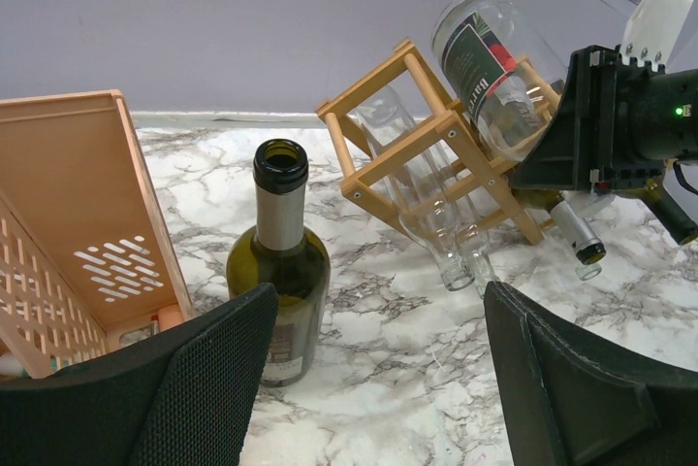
- Sorting detections by x ascending, would the organizer @ column 83, row 276 come before or after an object sitting exactly at the image centre?
- before
- From the camera's perspective, if the gripper moves sideways to knock the wine bottle @ column 546, row 199 aside, is the gripper side closest to the wine bottle @ column 546, row 199 its right or left?
- right
